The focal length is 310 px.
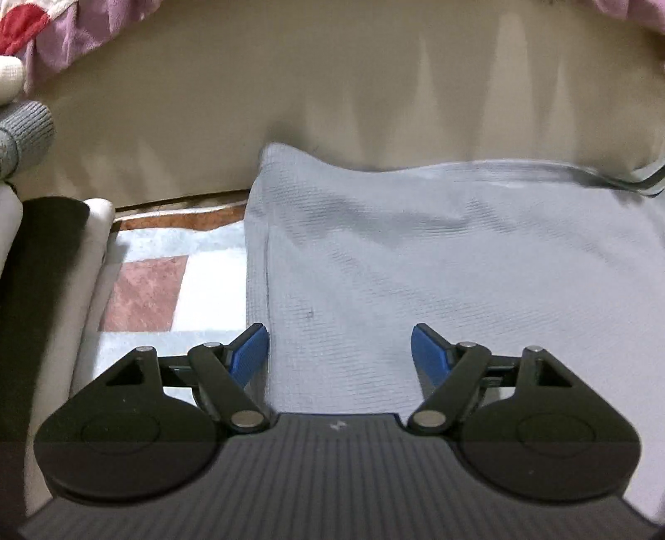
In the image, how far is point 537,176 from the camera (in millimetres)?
219

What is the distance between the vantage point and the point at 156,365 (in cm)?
7.8

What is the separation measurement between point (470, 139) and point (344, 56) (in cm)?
10.7

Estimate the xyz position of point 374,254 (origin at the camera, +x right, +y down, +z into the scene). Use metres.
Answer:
(0.027, -0.004, 0.217)

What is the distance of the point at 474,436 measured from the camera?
0.175ft

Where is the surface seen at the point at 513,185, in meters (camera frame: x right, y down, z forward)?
(0.149, -0.063, 0.225)

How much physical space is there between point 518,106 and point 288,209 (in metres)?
0.19

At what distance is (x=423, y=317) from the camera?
0.19m

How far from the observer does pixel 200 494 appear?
39mm

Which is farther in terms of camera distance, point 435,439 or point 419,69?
point 419,69

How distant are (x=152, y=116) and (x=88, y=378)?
0.636ft

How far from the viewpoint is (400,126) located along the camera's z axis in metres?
0.19

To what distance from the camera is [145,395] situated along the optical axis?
6.3 centimetres

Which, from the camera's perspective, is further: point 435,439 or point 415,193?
point 415,193

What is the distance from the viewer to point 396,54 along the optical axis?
0.15m

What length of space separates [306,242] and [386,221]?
6.0 centimetres

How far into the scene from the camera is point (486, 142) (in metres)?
0.20

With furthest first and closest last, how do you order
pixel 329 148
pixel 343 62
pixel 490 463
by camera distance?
pixel 329 148, pixel 343 62, pixel 490 463

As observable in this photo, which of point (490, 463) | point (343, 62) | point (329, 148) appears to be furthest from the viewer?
point (329, 148)

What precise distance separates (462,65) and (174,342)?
269mm

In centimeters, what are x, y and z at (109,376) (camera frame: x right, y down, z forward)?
(-6.8, 3.5, 6.9)

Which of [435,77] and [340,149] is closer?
[435,77]

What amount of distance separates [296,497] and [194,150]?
207 mm
